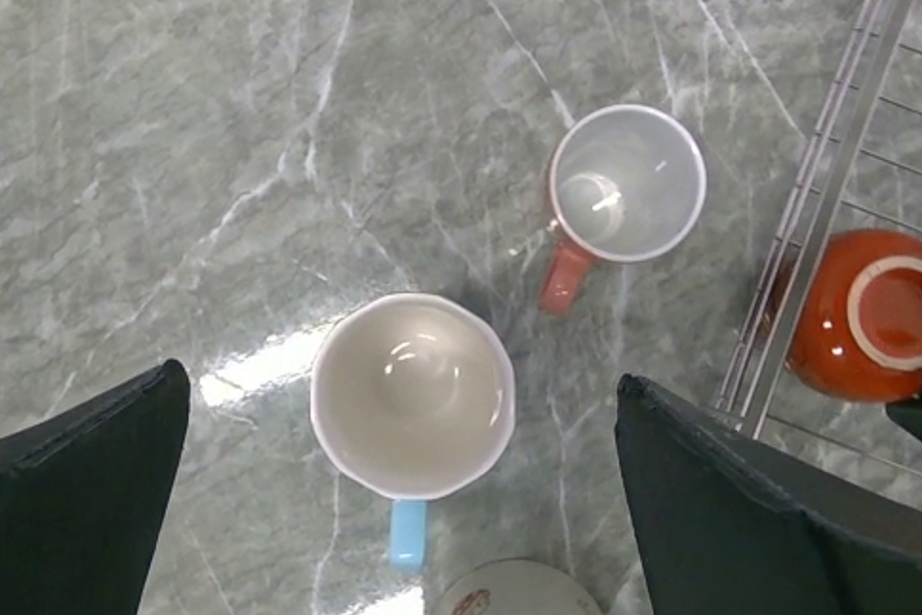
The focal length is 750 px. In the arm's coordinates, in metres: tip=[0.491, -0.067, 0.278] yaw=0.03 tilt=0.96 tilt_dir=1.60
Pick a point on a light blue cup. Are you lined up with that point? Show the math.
Light blue cup: pixel (414, 414)
Where the gripper would land if lowered vertically: (414, 372)
Error right in the image: about 0.000 m
Error up in the image: about -0.017 m
Image right, in the arm's axes = (cos(yaw), sin(yaw)) = (cos(0.03), sin(0.03)) = (1.000, 0.030)
Image up, in the arm's axes = (-sin(yaw), cos(yaw)) = (-0.030, 1.000)
Move = error right * image right + error up * image up = 0.000 * (1.000, 0.030) + (-0.017) * (-0.030, 1.000) = (0.001, -0.017) m
New position = tip + move = (0.491, -0.067) + (0.001, -0.017) = (0.492, -0.084) m
Distance to move = sqrt(0.001^2 + (-0.017)^2) = 0.017 m
Lined up (within 0.02 m)? 0.017 < 0.02, so yes
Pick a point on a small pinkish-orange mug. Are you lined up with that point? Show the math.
Small pinkish-orange mug: pixel (625, 176)
Where the gripper would land if lowered vertically: (414, 372)
Error right in the image: about 0.106 m
Error up in the image: about 0.100 m
Image right, in the arm's axes = (cos(yaw), sin(yaw)) = (cos(0.03), sin(0.03)) = (1.000, 0.030)
Image up, in the arm's axes = (-sin(yaw), cos(yaw)) = (-0.030, 1.000)
Move = error right * image right + error up * image up = 0.106 * (1.000, 0.030) + 0.100 * (-0.030, 1.000) = (0.103, 0.103) m
New position = tip + move = (0.491, -0.067) + (0.103, 0.103) = (0.594, 0.036) m
Distance to move = sqrt(0.103^2 + 0.103^2) = 0.146 m
Lined up (within 0.02 m)? 0.146 >= 0.02, so no
